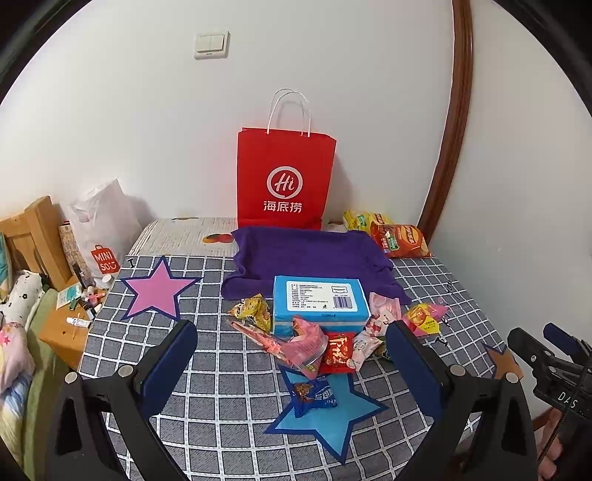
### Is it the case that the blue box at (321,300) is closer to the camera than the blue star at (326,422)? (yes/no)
no

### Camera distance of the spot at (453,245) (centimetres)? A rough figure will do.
68 centimetres

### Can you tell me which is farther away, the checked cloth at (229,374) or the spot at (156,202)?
the spot at (156,202)

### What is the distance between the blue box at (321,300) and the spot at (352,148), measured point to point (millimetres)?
487 millimetres

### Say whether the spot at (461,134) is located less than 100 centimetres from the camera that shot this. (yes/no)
yes

